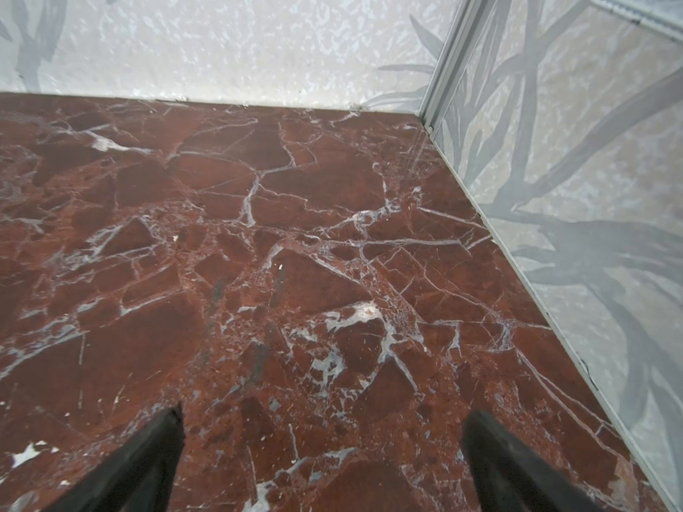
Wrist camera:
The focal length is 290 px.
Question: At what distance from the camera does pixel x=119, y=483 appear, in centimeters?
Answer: Close to 6.2 cm.

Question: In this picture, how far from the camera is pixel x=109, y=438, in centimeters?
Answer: Depth: 16.6 cm.

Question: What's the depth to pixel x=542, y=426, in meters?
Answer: Depth: 0.230 m.

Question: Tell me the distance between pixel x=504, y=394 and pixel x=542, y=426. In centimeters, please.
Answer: The distance is about 3.1 cm.

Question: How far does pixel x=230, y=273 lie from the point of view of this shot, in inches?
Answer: It's roughly 9.8 in from the lens.

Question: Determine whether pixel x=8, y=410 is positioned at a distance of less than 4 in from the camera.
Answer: nope

